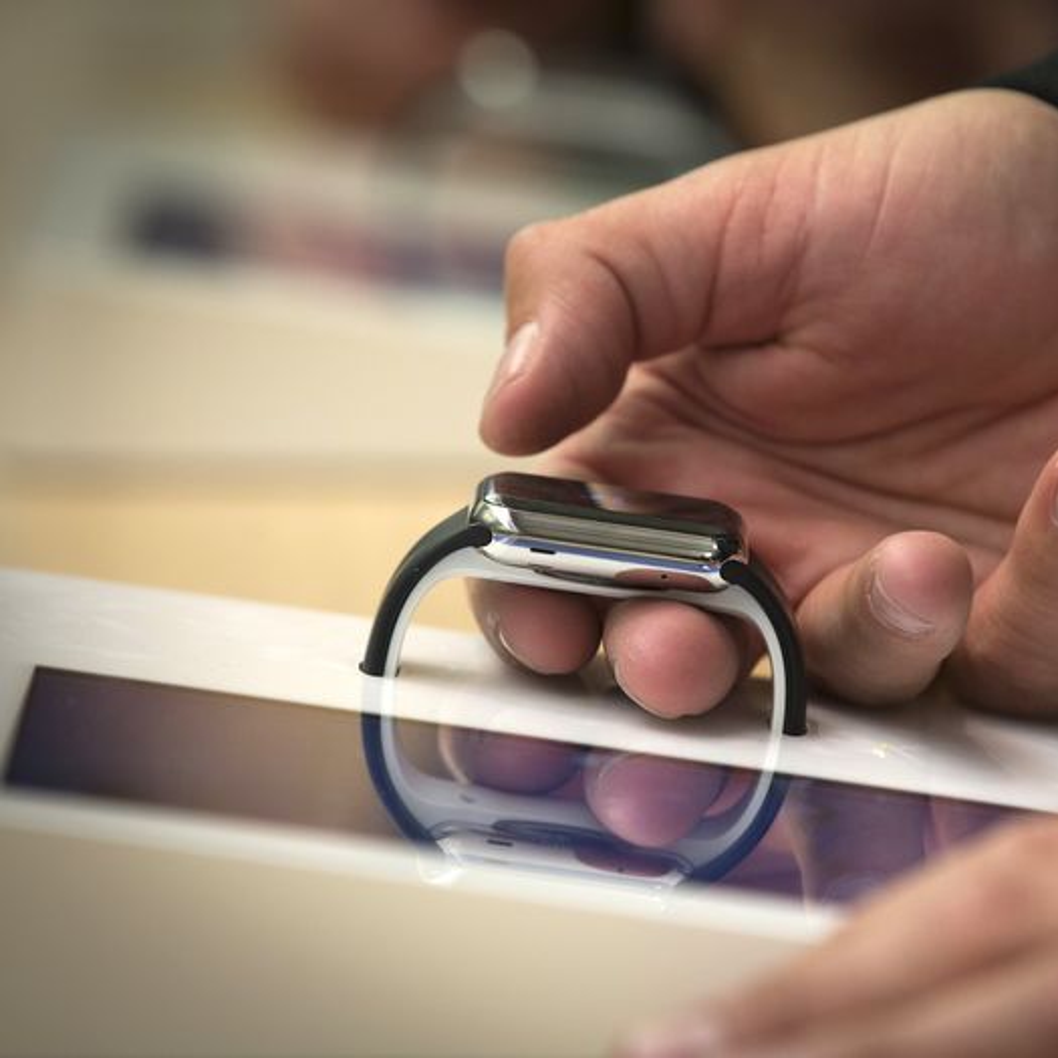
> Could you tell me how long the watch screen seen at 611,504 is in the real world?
4.0 centimeters
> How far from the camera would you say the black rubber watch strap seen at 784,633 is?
44.0 centimeters
